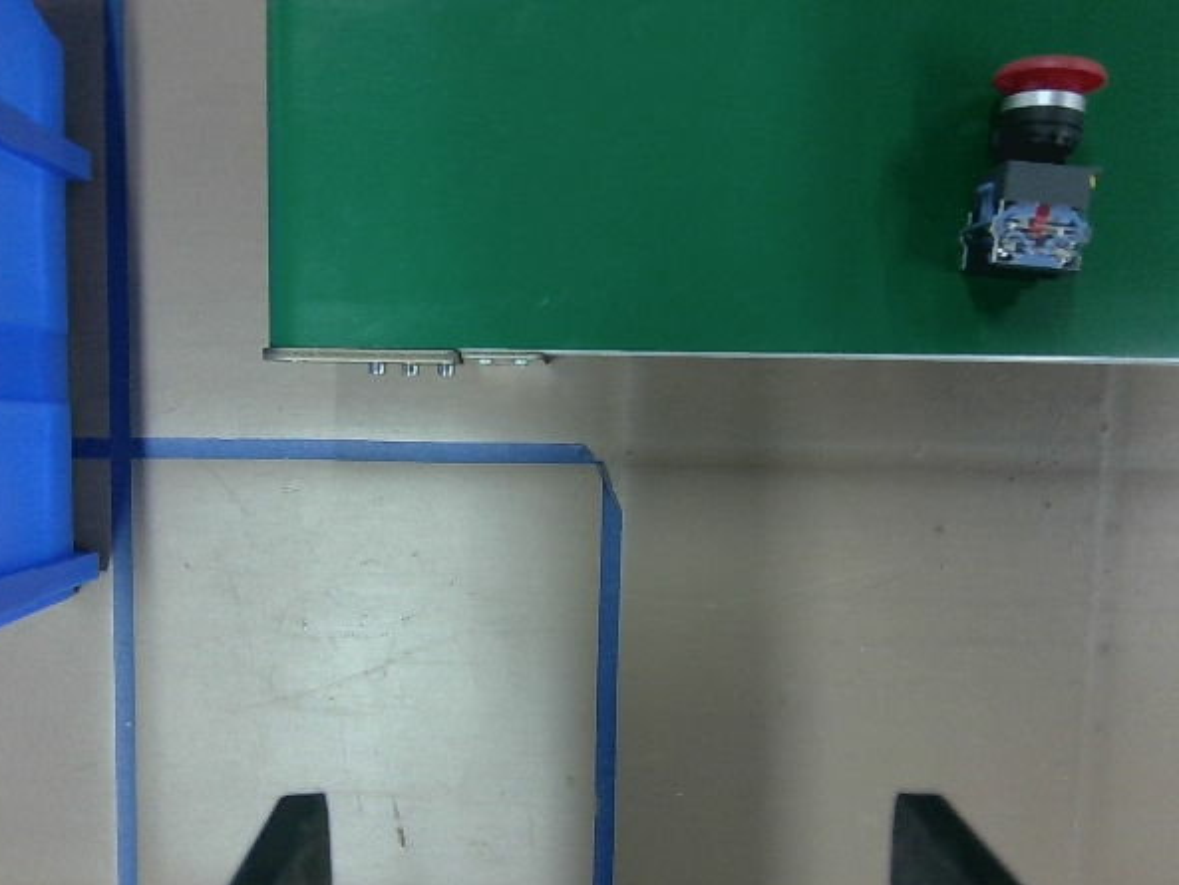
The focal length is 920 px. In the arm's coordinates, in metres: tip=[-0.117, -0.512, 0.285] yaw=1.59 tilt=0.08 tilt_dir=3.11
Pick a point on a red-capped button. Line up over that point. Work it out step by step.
Red-capped button: pixel (1074, 74)
Spot straight below the gripper: (576, 580)
Gap right in the picture ≈ 0.189 m
Gap up in the picture ≈ 0.199 m
Picture right, in the arm's axes = (cos(yaw), sin(yaw)) = (cos(1.59), sin(1.59)) = (-0.019, 1.000)
Picture up, in the arm's axes = (-sin(yaw), cos(yaw)) = (-1.000, -0.019)
Move = gap right * picture right + gap up * picture up = 0.189 * (-0.019, 1.000) + 0.199 * (-1.000, -0.019) = (-0.203, 0.185) m
Target = tip + move = (-0.117, -0.512) + (-0.203, 0.185) = (-0.320, -0.327) m
Length of the move = sqrt((-0.203)^2 + 0.185^2) = 0.275 m
Already lined up (within 0.02 m)? 0.275 >= 0.02, so no
